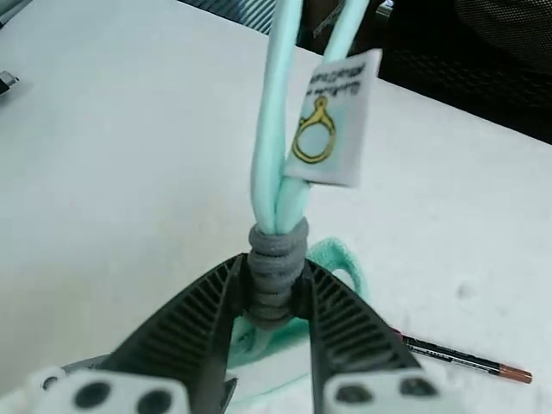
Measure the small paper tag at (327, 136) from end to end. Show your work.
True size ≈ 3.5 cm
Edges: (320, 182), (341, 60)
Apparent size = sqrt((341 - 320)^2 + (182 - 60)^2) = 124 px
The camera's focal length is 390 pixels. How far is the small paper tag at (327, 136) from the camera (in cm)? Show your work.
Depth = focal length * true size / apparent size = 390 * 3.5 / 124 = 11.0 cm
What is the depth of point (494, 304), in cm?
33.7
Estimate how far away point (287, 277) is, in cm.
12.7
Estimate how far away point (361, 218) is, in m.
0.37
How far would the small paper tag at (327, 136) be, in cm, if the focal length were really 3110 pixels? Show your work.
Depth = focal length * true size / apparent size = 3110 * 3.5 / 124 = 87.8 cm
